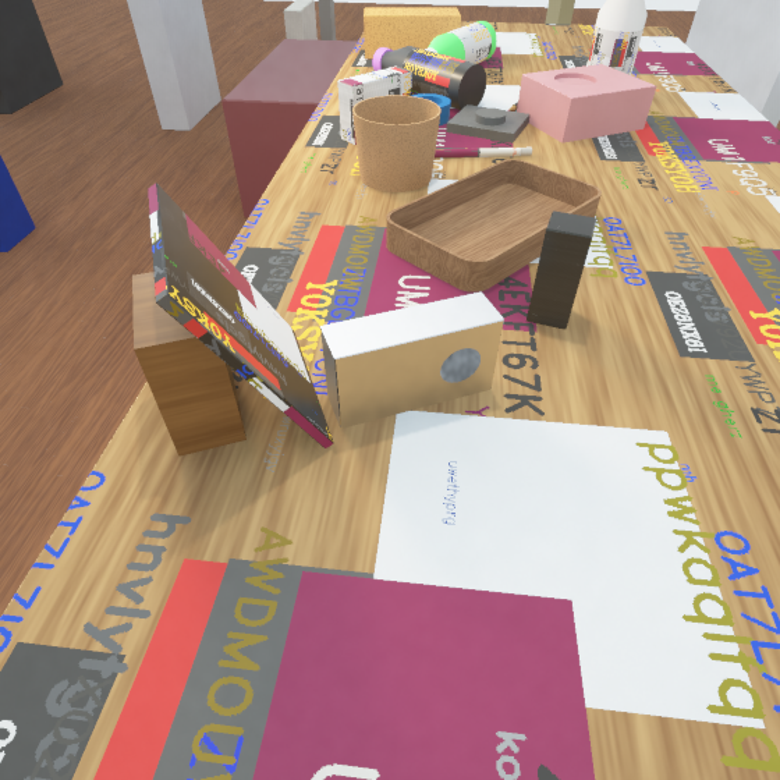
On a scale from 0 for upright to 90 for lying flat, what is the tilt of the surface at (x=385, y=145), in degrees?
5

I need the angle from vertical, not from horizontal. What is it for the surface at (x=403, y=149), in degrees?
5

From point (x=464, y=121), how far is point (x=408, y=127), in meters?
0.17

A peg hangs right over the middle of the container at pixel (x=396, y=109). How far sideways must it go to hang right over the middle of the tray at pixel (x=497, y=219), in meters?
0.13

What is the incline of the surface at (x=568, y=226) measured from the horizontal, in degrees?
2

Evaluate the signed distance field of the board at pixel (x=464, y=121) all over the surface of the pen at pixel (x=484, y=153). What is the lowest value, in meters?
0.03

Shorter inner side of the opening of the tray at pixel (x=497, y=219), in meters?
0.09

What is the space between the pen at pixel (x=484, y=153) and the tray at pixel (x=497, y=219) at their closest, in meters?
0.06

